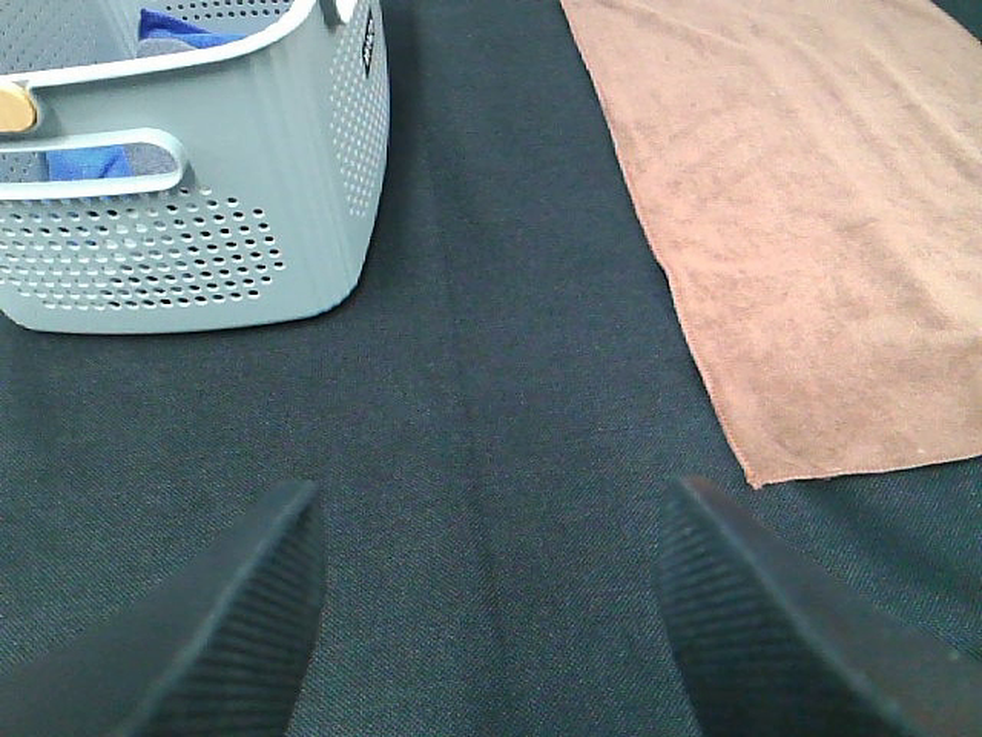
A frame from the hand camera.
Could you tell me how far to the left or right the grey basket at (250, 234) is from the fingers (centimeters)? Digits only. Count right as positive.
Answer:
-11.9
